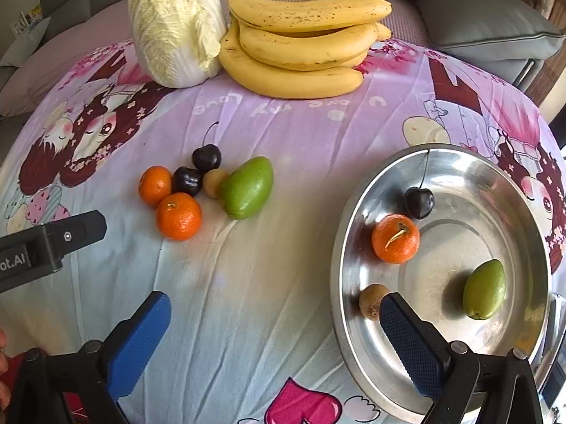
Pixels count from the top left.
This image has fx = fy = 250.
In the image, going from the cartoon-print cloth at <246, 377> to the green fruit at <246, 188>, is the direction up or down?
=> up
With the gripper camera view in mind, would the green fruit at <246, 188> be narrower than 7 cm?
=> yes
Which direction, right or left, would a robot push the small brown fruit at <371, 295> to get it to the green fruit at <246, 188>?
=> left
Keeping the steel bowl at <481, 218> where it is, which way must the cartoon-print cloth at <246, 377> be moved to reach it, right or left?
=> right
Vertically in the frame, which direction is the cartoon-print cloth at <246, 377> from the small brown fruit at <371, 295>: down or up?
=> down
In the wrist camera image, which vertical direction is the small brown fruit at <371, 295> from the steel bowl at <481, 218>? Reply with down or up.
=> down
